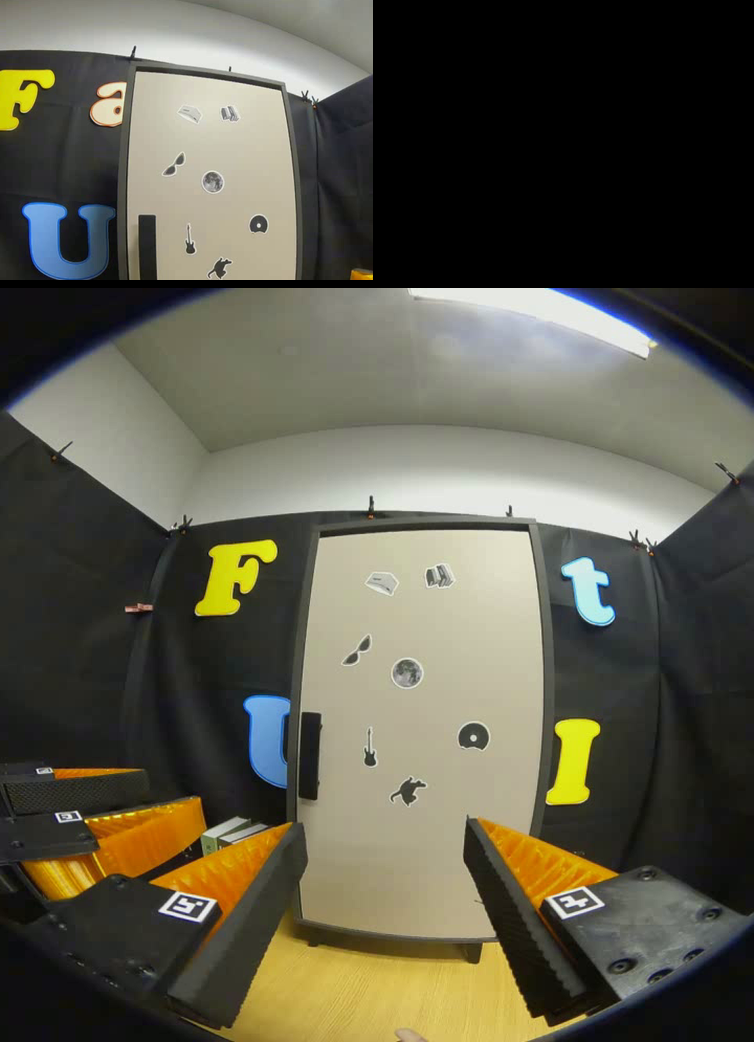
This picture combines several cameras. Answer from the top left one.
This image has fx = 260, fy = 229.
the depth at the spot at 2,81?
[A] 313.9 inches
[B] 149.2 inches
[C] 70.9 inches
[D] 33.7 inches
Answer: [D] 33.7 inches
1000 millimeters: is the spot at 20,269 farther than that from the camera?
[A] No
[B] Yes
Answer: [A] No
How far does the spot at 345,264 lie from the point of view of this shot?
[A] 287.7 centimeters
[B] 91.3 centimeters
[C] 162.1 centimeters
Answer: [B] 91.3 centimeters
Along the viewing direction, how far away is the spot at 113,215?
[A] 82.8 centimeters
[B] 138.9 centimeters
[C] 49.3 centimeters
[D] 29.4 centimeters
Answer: [A] 82.8 centimeters
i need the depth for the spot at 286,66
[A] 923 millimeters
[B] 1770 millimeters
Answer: [B] 1770 millimeters
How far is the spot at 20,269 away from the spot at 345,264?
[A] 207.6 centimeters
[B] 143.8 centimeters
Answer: [B] 143.8 centimeters
